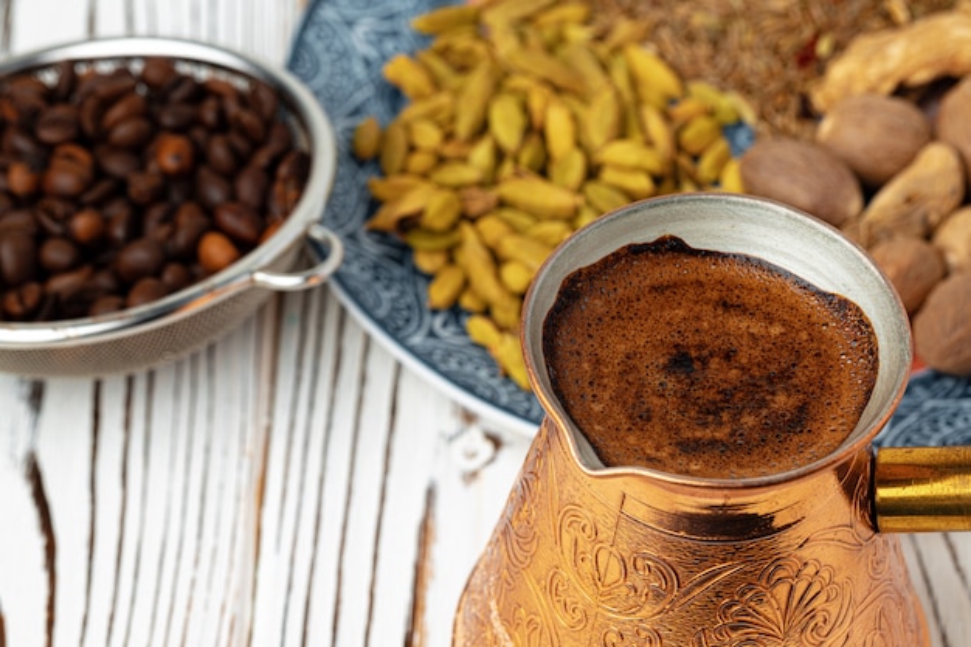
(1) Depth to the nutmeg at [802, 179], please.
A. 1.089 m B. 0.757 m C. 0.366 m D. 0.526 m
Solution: C. 0.366 m
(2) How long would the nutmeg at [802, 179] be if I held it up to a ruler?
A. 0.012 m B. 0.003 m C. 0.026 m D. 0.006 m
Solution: C. 0.026 m
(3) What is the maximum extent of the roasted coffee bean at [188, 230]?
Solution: 0.011 m
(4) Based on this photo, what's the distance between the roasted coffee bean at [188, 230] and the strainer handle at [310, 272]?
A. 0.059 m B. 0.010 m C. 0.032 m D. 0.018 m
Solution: C. 0.032 m
